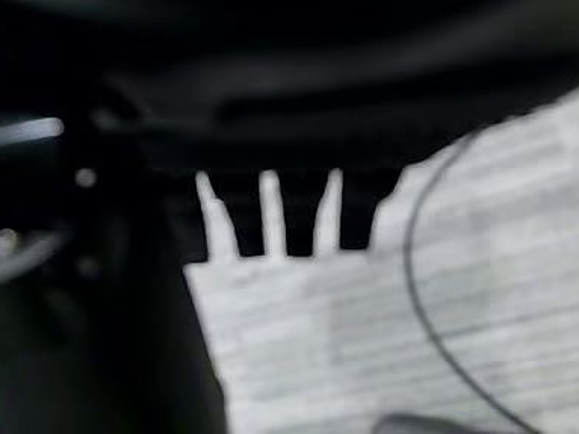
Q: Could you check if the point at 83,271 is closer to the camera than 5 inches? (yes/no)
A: Yes.
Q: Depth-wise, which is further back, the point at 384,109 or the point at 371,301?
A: The point at 371,301.
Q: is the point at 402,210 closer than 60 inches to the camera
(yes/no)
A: Yes.
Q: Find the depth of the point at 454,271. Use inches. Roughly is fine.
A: 22 inches.
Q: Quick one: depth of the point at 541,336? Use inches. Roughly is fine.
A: 21 inches.
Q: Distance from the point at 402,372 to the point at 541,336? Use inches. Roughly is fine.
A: 7 inches.
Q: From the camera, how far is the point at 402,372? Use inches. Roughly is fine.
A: 22 inches.
